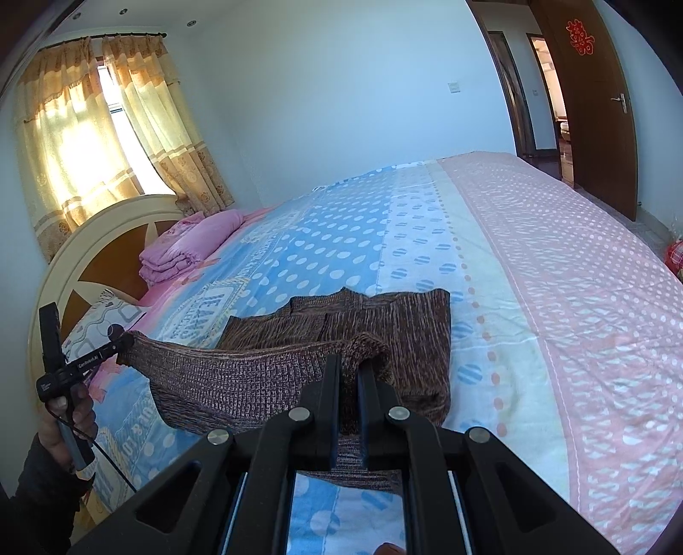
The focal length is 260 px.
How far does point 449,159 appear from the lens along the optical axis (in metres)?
1.05

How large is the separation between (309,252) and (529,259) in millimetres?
514

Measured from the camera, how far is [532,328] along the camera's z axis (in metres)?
0.26

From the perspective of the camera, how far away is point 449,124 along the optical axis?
63.83 inches

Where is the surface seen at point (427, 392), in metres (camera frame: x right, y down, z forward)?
(0.086, 0.104, 0.251)

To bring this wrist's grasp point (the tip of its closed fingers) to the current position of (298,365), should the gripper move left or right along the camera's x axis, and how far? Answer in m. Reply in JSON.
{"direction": "left", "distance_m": 0.027}

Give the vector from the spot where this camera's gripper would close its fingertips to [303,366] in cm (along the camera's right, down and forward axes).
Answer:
(-2.4, 0.4, 1.0)

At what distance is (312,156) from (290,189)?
1.268 ft

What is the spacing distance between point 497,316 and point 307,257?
0.48 meters

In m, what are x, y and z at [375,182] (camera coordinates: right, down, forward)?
(0.136, -0.487, 1.073)

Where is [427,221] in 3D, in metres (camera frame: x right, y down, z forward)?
(0.195, -0.171, 0.582)

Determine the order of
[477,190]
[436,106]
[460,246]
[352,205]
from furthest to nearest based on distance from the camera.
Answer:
[436,106] → [352,205] → [477,190] → [460,246]

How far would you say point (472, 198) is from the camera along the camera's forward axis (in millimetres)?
612

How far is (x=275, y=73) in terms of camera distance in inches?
61.91

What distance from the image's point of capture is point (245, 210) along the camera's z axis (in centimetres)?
210.7

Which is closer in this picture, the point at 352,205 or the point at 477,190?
the point at 477,190

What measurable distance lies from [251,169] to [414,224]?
2160 mm

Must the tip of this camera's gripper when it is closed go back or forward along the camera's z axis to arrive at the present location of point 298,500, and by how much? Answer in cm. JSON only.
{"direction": "forward", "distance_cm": 7.0}

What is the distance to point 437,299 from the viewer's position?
0.35 meters

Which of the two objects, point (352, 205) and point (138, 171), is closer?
point (352, 205)

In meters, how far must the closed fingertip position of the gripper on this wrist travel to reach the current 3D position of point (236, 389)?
0.08

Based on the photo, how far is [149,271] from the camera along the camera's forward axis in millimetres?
1108

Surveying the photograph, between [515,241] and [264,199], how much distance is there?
7.827 feet

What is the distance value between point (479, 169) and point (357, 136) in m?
1.39

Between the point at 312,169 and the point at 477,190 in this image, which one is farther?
the point at 312,169

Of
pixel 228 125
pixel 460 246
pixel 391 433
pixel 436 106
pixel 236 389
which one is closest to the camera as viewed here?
pixel 391 433

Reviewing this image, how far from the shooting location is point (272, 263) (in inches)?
27.93
